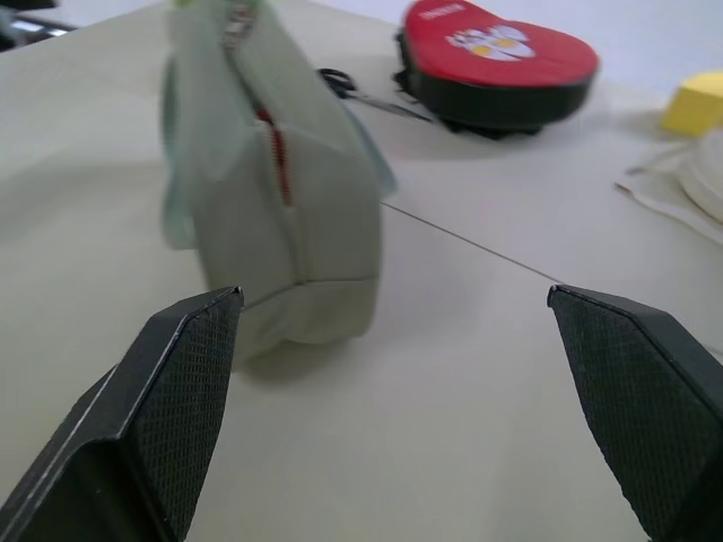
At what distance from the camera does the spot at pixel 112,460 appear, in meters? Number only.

0.055

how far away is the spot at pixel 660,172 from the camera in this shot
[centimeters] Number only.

44.0

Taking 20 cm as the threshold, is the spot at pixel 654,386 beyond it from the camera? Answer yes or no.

no

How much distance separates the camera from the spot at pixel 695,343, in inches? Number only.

2.6

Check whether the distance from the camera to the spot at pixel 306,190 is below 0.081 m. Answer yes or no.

no

